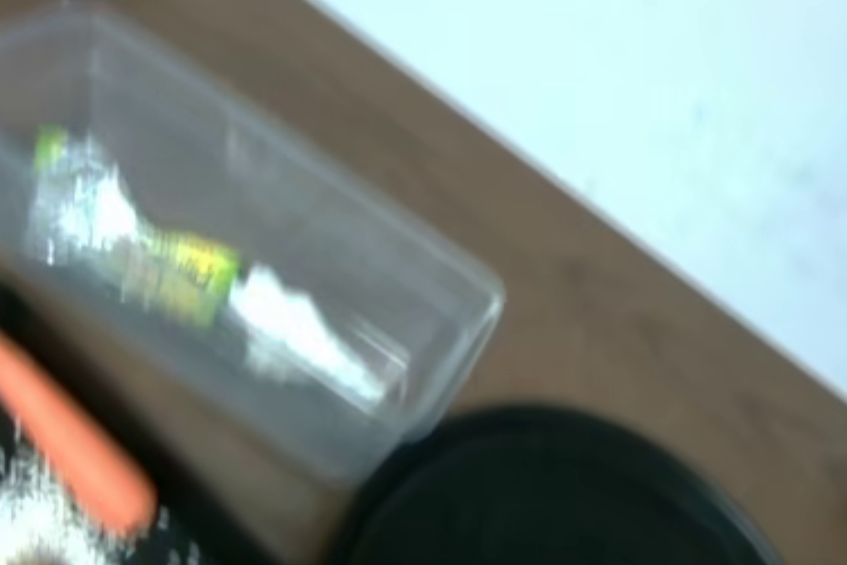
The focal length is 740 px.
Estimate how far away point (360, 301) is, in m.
0.509
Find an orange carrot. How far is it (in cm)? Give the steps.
Pixel: (111, 491)
Edge pixels: (37, 446), (78, 404)
Size in the image = sqrt((78 - 37)^2 + (446 - 404)^2) = 59 px
True size: about 2.8 cm
Distance = focal length * true size / size in the image = 740 * 2.8 / 59 = 35.1 cm
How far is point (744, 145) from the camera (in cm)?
61.1
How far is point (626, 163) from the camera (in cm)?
67.0
